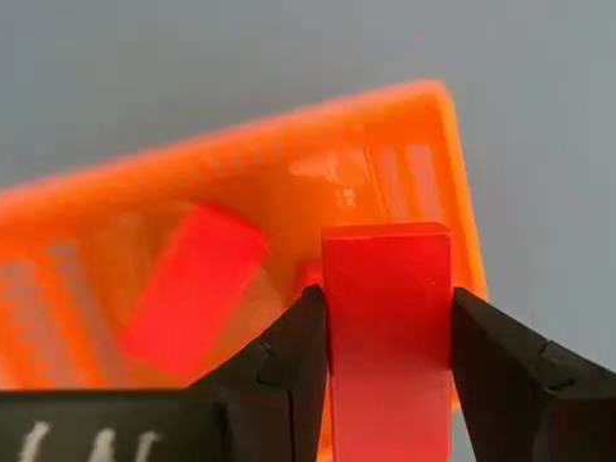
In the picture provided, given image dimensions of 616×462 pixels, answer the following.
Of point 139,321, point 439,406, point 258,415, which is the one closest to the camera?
point 258,415

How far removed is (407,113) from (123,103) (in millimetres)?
109

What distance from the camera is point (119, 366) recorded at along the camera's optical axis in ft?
0.60

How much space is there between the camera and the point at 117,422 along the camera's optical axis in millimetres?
37

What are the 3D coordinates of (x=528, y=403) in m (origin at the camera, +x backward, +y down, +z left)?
(-0.061, 0.026, -0.034)

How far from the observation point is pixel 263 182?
17.6 cm

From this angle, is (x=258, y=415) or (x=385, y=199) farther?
(x=385, y=199)

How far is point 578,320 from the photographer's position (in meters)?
0.21

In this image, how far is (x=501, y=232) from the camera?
0.20 m

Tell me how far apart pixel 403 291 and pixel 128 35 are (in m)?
0.14

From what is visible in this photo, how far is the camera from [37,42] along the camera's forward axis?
0.16 meters

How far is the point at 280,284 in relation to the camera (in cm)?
18.4

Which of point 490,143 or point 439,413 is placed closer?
point 439,413

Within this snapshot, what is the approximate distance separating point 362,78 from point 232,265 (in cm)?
9.5

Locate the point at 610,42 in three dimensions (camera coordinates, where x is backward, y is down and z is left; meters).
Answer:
(-0.186, -0.090, -0.144)

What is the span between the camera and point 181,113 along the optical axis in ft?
0.56

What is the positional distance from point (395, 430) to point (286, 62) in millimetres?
141
